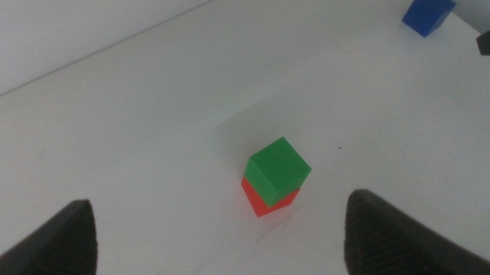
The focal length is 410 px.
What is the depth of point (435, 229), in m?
0.526
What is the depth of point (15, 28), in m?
0.538
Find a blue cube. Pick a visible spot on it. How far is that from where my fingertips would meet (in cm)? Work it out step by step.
Where the fingertips would meet: at (227, 223), depth ≈ 11.9 cm
Blue cube: at (429, 11), depth ≈ 70.0 cm
Ahead = object depth − fingertip depth = 70.0 − 11.9 = 58.1 cm
Right of the fingertips ≈ 35.7 cm
Down from the fingertips ≈ -21.9 cm
Total distance = √(ahead² + right² + down²) = √(58.1² + 35.7² + (-21.9)²) = 71.6 cm
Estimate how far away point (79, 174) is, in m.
0.568
